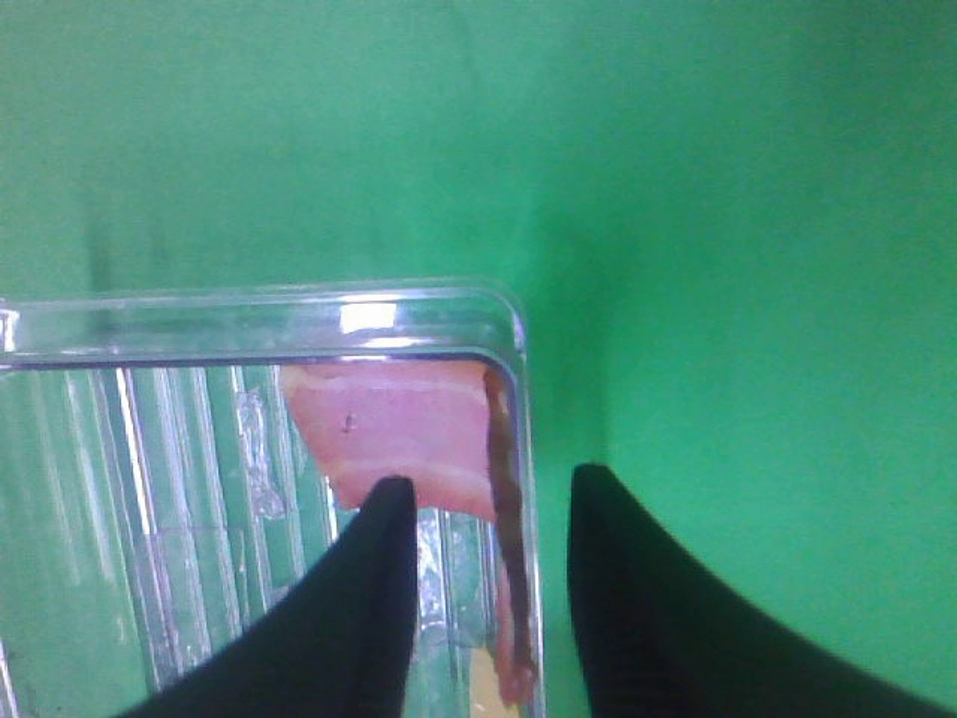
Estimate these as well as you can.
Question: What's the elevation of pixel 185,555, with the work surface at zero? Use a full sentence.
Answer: Relative to the work surface, the height of pixel 185,555 is 0.0 cm.

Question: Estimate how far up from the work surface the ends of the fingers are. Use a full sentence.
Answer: To bring its tips level with the work surface, the hand must descend 7.7 cm.

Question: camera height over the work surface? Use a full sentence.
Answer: The camera is 18.5 cm above the work surface.

